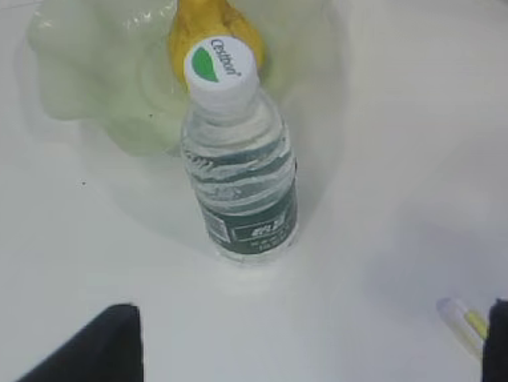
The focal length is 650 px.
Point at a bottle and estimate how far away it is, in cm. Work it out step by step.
Position in the image: (236, 140)
Endpoints: (185, 161), (287, 136)
Apparent size = √((287 − 185)² + (161 − 136)²) = 105 px
Physical size ≈ 5.3 cm
Distance = focal length × physical size / apparent size = 650 × 5.3 / 105 = 32.8 cm
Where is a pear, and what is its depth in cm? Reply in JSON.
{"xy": [206, 13], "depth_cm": 44.1}
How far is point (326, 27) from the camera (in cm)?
46.8
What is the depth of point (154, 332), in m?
0.407
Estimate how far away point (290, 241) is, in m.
0.418
